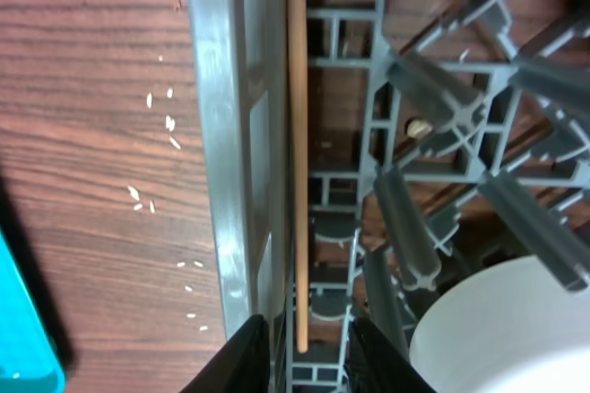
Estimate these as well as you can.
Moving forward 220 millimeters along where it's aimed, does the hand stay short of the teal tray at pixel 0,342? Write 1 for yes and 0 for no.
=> 0
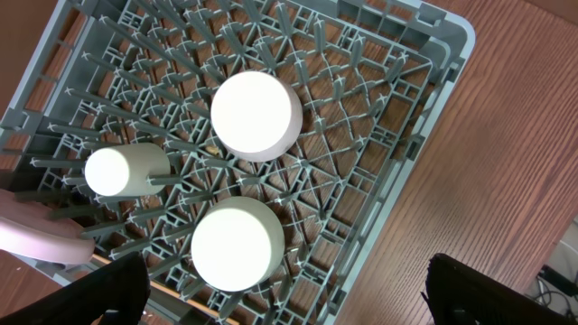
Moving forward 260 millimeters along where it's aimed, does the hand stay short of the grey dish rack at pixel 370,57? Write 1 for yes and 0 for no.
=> 1
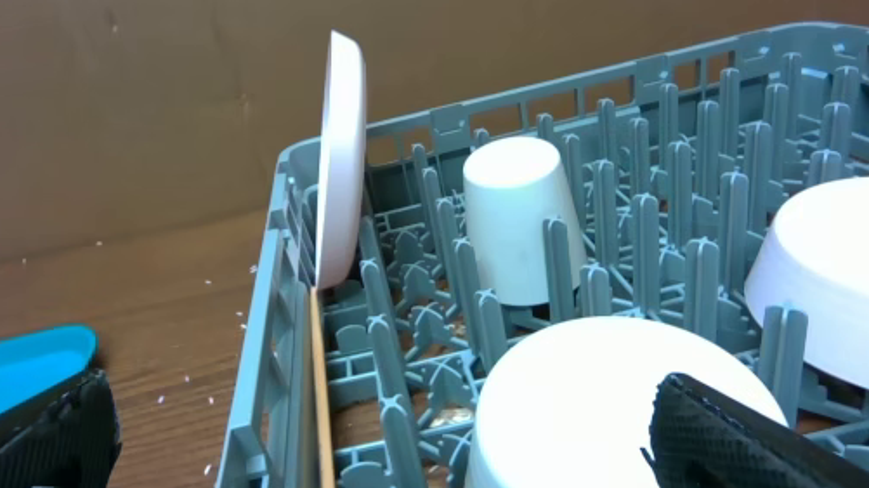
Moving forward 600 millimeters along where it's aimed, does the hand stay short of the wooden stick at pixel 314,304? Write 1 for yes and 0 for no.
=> 0
